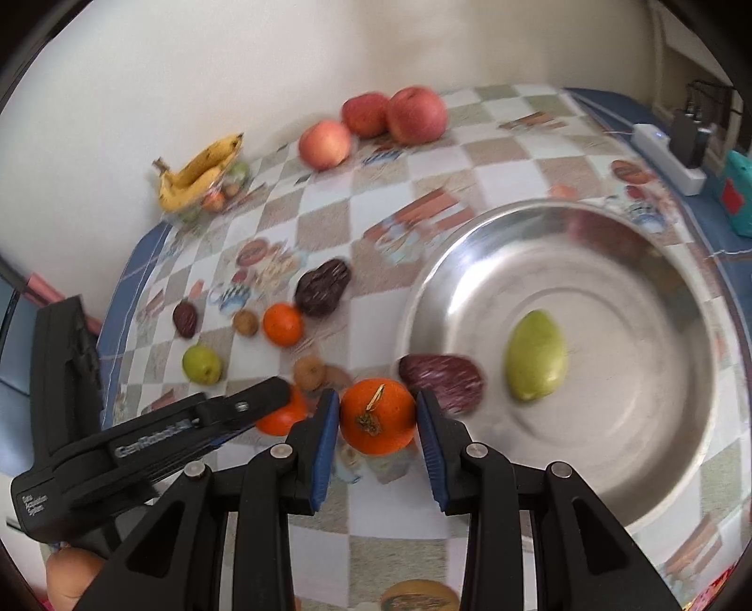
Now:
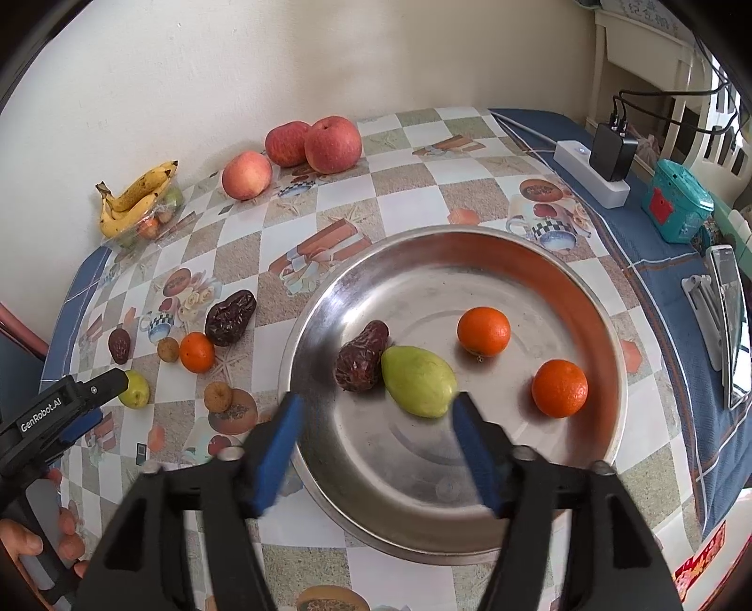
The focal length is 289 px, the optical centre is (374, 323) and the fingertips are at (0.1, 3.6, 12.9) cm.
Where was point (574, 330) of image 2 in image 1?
[672, 314]
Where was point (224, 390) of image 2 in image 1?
[316, 365]
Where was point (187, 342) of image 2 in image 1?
[272, 314]
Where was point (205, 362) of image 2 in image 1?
[293, 335]
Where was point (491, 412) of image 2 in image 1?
[600, 393]
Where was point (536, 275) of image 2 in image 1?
[636, 256]
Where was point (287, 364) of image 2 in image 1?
[400, 338]
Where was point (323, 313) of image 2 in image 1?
[436, 284]
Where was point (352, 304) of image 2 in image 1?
[464, 276]
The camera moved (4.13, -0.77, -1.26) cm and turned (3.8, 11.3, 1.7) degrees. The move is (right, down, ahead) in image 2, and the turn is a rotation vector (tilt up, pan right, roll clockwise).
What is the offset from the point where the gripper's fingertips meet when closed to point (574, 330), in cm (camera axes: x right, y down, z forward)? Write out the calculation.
In image 1: (672, 314)
Lens distortion: too large to triangulate
Depth ≈ 18.0 cm
Right of the camera ≈ 15.1 cm
Down from the camera ≈ 0.6 cm
Offset = (right, down, depth) − fingertips = (15.1, 0.6, 18.0) − (0.1, 3.6, 12.9) = (15.0, -3.0, 5.1) cm
If I closed now, would that point be between the fingertips? no
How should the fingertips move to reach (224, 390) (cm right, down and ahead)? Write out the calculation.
In image 1: (316, 365)
Lens distortion: too large to triangulate
Depth ≈ 20.9 cm
Right of the camera ≈ -12.3 cm
Down from the camera ≈ 5.5 cm
Offset = (right, down, depth) − fingertips = (-12.3, 5.5, 20.9) − (0.1, 3.6, 12.9) = (-12.4, 1.9, 8.0) cm
If I closed now, would that point be between the fingertips? no
